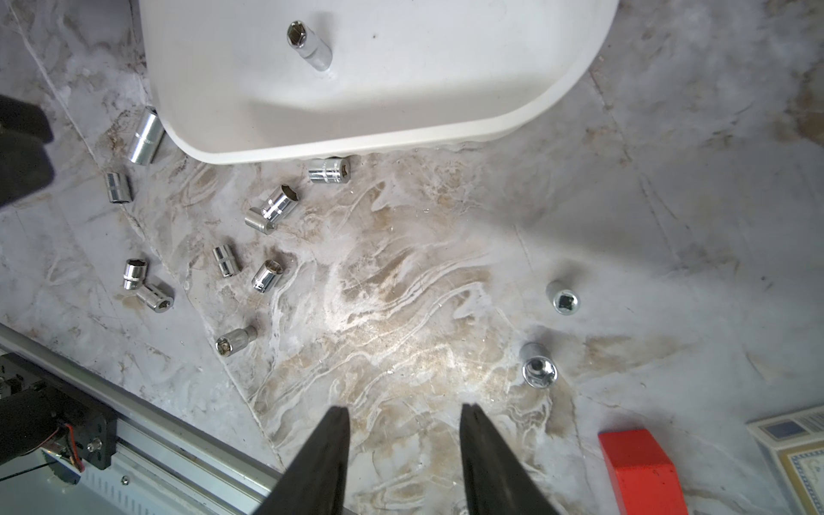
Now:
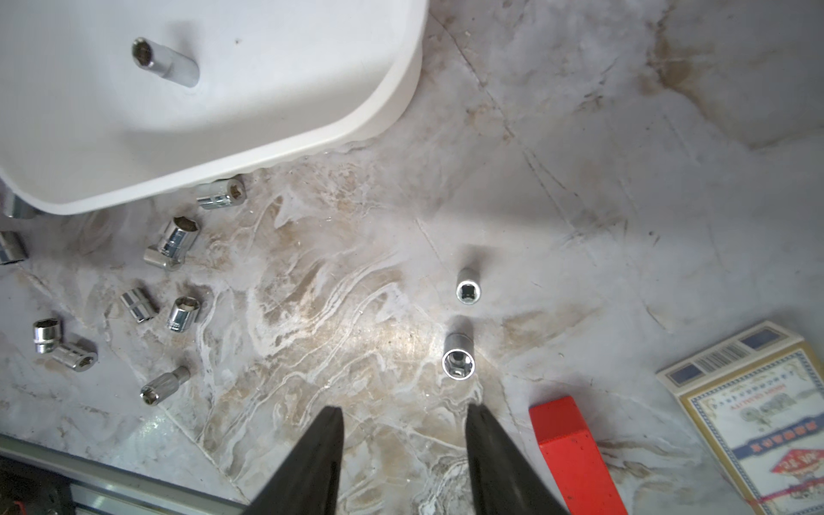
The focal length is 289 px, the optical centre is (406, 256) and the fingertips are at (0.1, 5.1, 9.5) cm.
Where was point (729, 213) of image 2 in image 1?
out of view
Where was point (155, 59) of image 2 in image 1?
[306, 41]
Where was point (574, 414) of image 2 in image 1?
[653, 447]
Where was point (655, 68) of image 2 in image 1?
[794, 117]
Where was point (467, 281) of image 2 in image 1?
[566, 292]
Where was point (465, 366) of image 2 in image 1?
[544, 376]
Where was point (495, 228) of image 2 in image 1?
[594, 246]
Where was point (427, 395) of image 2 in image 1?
[491, 399]
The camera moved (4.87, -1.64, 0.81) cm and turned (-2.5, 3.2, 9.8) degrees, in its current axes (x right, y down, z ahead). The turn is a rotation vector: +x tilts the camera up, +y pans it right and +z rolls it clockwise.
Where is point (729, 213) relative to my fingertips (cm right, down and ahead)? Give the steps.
In image 1: out of view, so can't triangulate
Depth ≈ 14.8 cm
Right of the camera ≈ 16.6 cm
Down from the camera ≈ -2.0 cm
Offset = (right, down, depth) − fingertips = (16.6, -2.0, 14.8) − (0.1, 5.1, 9.5) = (16.5, -7.1, 5.3) cm
Would closing now pinch that exact spot? no
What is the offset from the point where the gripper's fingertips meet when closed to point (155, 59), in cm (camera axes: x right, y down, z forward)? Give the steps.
In image 1: (306, 41)
Lens distortion: small
Without the rotation = (306, 41) rotated by (2.5, -3.2, -9.8) degrees = (245, 38)
Parallax in x = 245 − 155 = 90 px
Pixels from centre = 245 − 406 = -161 px
Depth = (focal length × move right − pixels from centre × move ahead) / parallax = (289 × 4.87 − (-161) × 0.81) / 90 = (1407.43 − (-130.41)) / 90 = 1537.84 / 90 = 17.1 cm
Right of the camera ≈ -14.9 cm
Down from the camera ≈ -10.9 cm
Offset = (right, down, depth) − fingertips = (-14.9, -10.9, 17.1) − (0.1, 5.1, 9.5) = (-15.0, -16.0, 7.6) cm
Would closing now pinch that exact spot? no
